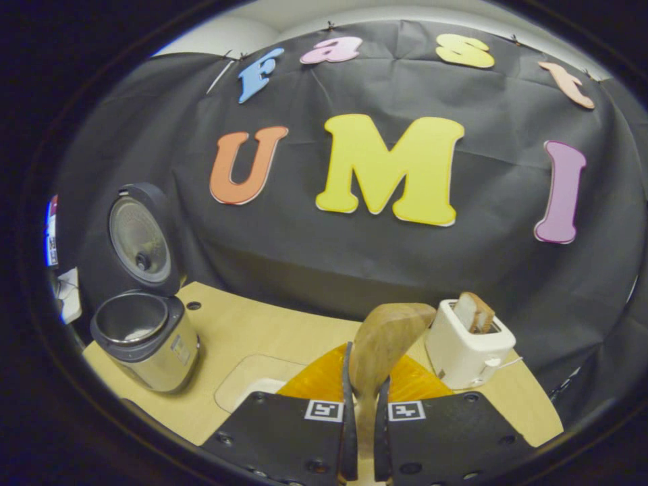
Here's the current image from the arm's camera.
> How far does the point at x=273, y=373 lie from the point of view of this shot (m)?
0.371 metres
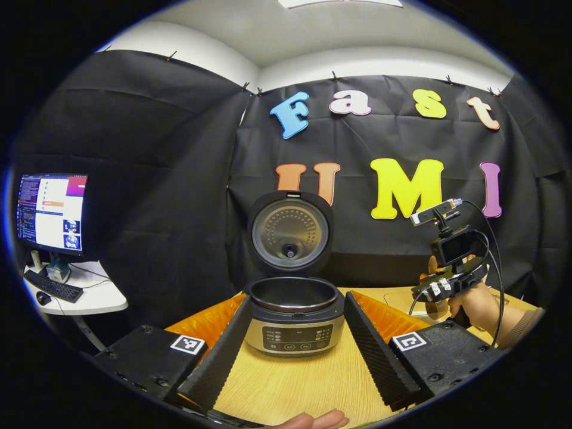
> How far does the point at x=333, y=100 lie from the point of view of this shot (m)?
0.812 metres
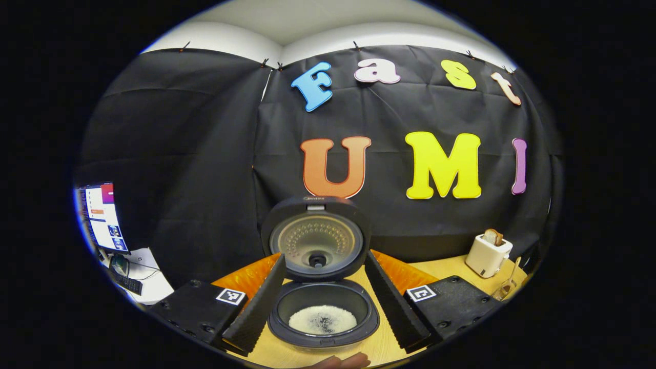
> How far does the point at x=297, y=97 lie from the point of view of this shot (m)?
0.732 metres
